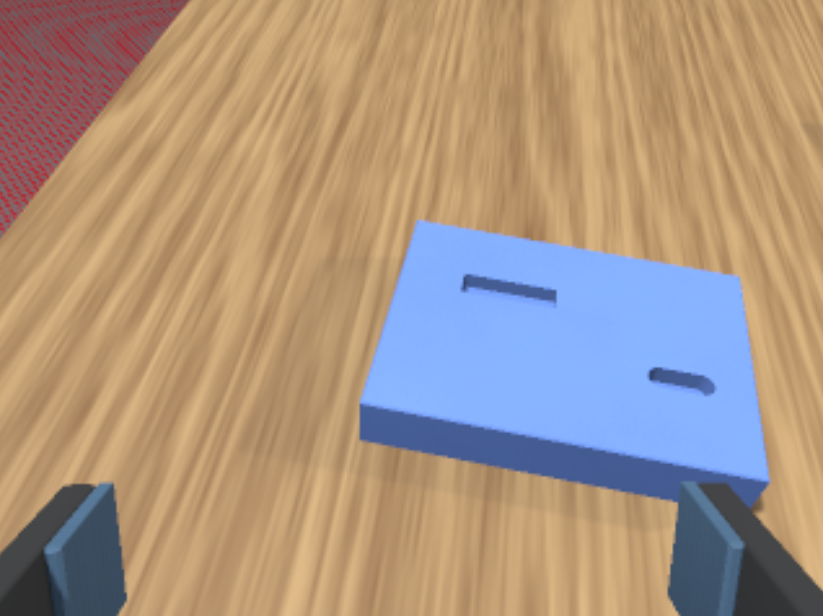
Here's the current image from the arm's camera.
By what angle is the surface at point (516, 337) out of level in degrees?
0 degrees
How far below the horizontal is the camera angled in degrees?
45 degrees
